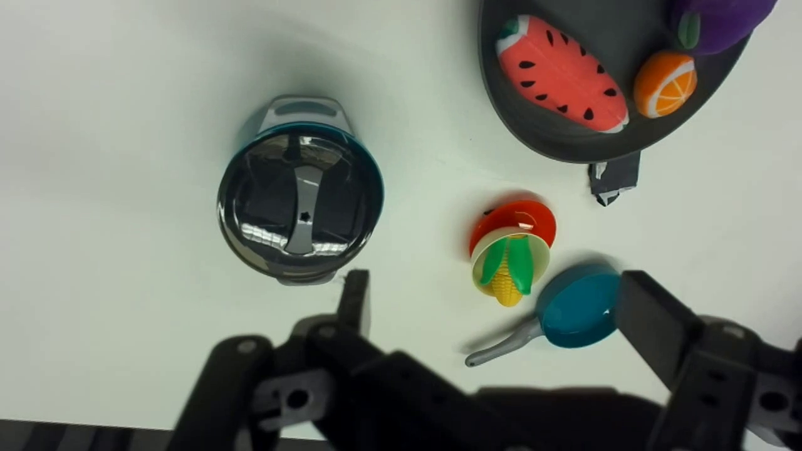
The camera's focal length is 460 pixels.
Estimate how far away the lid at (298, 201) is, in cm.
33.5
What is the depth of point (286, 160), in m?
0.310
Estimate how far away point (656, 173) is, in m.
0.512
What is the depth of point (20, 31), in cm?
31.2
